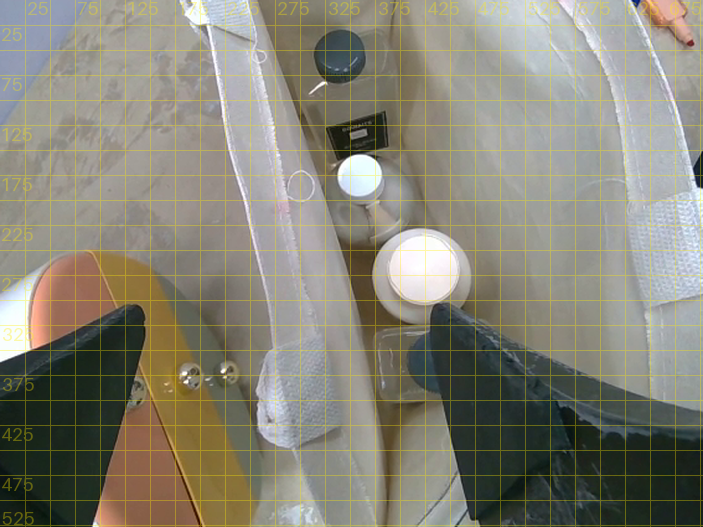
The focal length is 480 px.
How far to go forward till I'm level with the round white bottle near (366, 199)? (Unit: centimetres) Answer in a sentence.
The along-axis distance from the fingertips to the round white bottle near (366, 199) works out to 15.6 centimeters.

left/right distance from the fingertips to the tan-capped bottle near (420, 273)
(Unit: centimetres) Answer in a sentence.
Lining my fingers up with the tan-capped bottle near (420, 273) takes a sideways move of 8.0 centimeters right.

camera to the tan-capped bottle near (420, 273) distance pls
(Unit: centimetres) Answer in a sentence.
By my estimate, the tan-capped bottle near (420, 273) is 31.6 centimeters from the camera.

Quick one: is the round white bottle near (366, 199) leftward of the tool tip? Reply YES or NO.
NO

